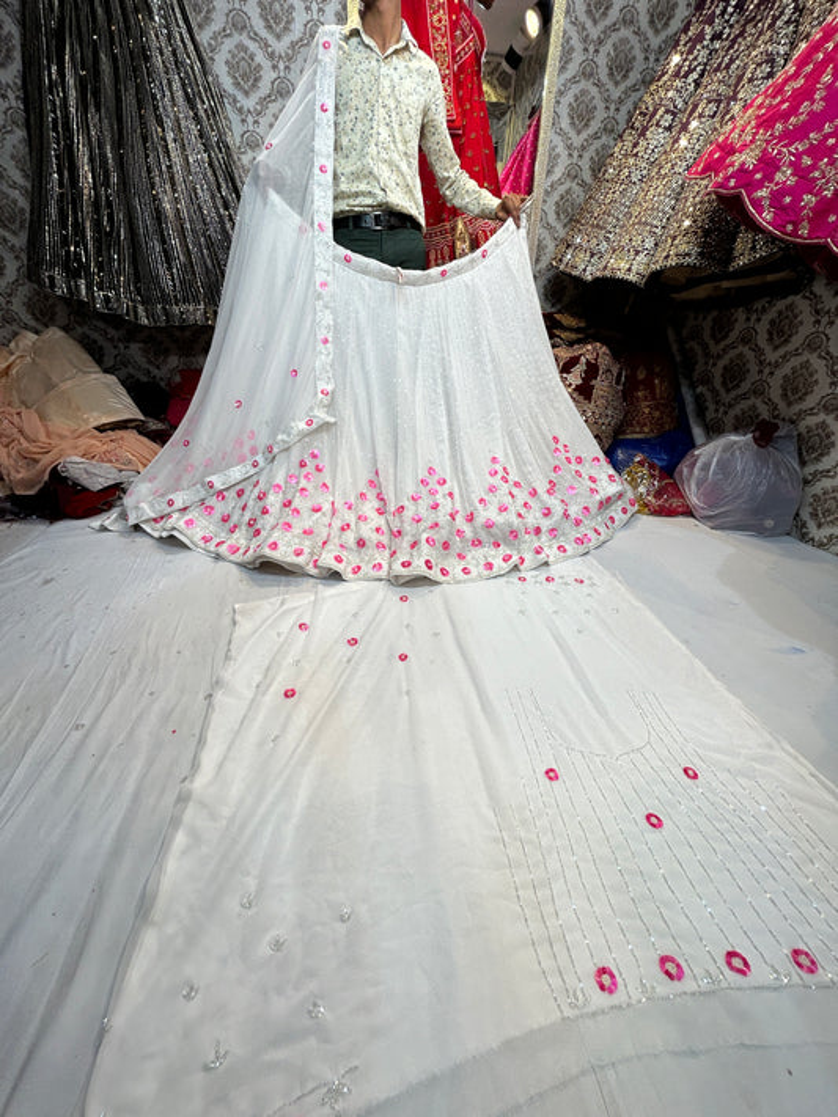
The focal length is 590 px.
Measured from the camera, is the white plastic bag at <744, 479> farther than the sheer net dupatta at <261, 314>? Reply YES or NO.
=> YES.
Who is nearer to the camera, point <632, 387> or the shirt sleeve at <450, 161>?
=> shirt sleeve at <450, 161>
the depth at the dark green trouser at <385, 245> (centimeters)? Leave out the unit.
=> 153.6
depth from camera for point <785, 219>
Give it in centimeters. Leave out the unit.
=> 124.2
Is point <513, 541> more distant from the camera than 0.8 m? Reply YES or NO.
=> YES.
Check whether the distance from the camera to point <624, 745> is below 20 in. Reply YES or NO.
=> NO.
